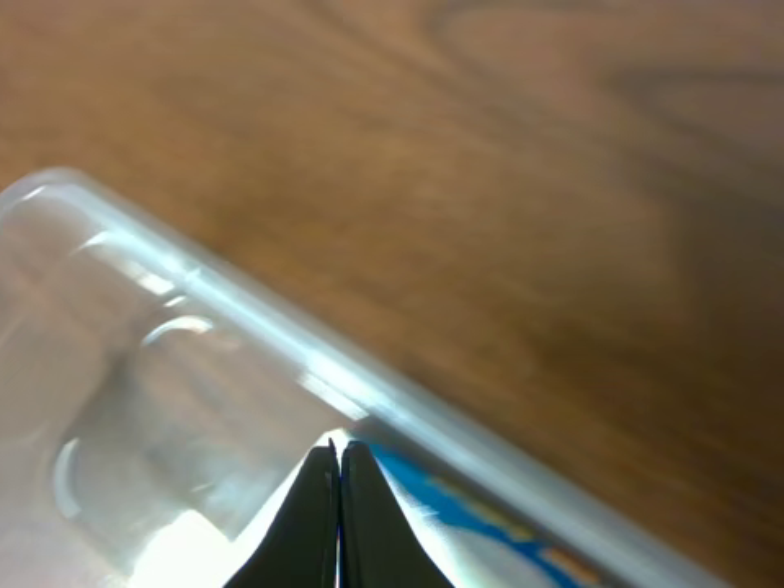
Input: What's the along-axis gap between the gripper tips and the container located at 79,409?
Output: Roughly 0.128m.
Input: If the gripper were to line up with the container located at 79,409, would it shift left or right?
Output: Left.
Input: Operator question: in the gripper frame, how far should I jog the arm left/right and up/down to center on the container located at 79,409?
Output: 0.121m left and 0.081m down.
